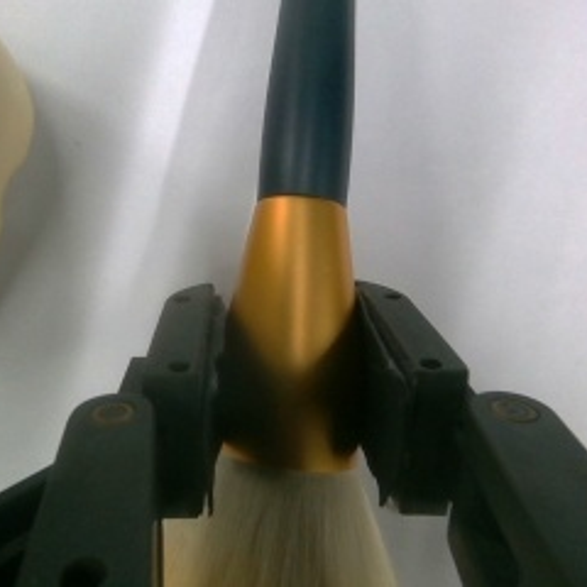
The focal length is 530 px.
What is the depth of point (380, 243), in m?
0.127
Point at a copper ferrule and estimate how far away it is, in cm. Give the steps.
Position in the image: (287, 399)
Opposite edges: (289, 196), (289, 468)
Span in pixels = 468 - 196 = 272 px
True span ~ 4.2 cm
Depth = focal length * true span / span in pixels = 530 * 4.2 / 272 = 8.2 cm
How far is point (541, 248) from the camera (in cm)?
13.0
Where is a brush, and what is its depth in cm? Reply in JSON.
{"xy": [287, 534], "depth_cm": 7.3}
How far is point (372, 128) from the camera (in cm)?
12.5
